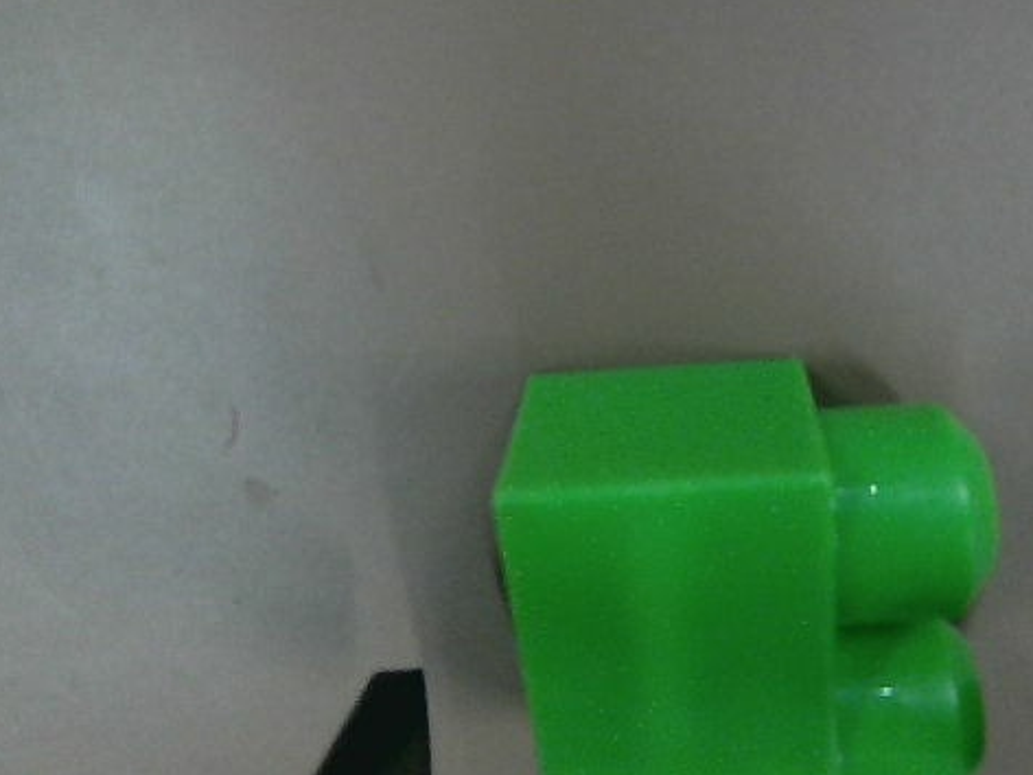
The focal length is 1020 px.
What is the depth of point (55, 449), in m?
0.148
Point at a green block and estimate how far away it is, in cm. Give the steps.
Pixel: (743, 563)
Endpoints: (513, 605), (968, 605)
Size in the image = 968 - 513 = 455 px
Actual size ~ 5.6 cm
Distance = focal length * actual size / size in the image = 1020 * 5.6 / 455 = 12.6 cm
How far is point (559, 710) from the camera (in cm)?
12.2
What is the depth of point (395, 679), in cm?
14.1
